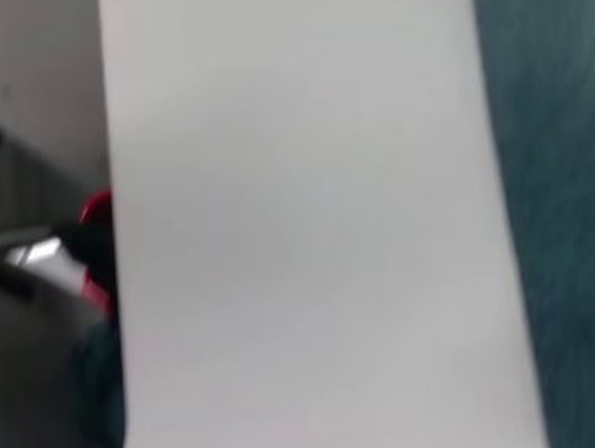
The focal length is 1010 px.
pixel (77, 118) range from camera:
0.906 metres
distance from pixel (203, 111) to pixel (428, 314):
0.106 metres
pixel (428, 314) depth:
0.284 metres
